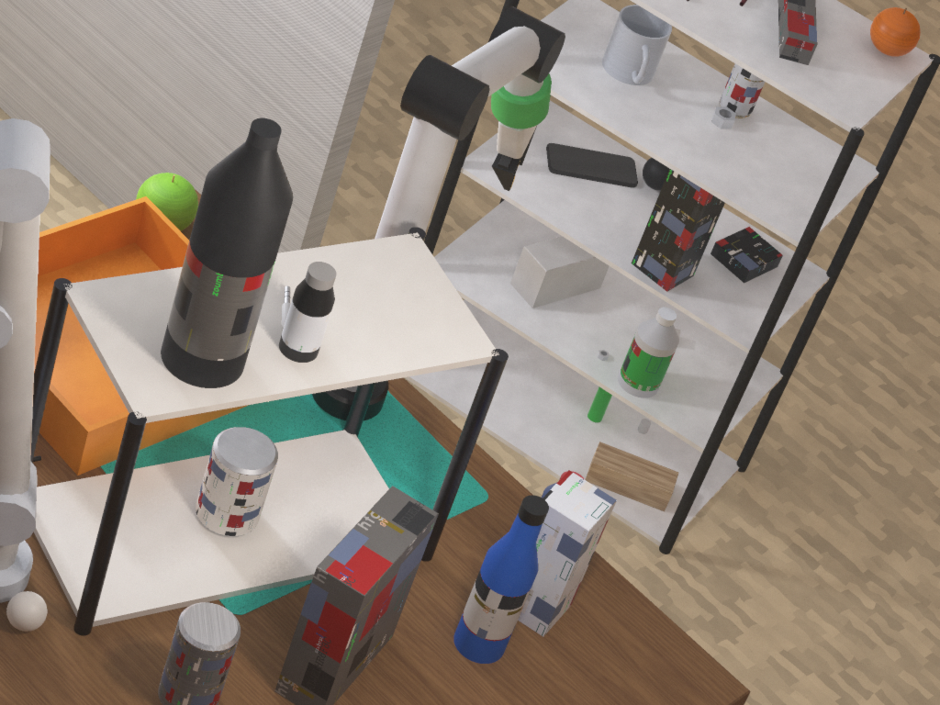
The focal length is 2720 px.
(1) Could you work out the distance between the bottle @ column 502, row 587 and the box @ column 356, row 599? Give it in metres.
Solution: 0.22 m.
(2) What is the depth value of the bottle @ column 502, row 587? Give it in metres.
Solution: 2.97 m.
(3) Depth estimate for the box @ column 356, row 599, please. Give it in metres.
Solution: 2.81 m.
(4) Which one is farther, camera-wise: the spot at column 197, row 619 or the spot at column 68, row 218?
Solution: The spot at column 68, row 218.
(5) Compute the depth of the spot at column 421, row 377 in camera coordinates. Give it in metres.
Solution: 4.52 m.
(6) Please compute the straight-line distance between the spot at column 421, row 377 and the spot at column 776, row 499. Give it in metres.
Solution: 0.63 m.
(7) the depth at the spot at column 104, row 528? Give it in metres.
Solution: 2.82 m.
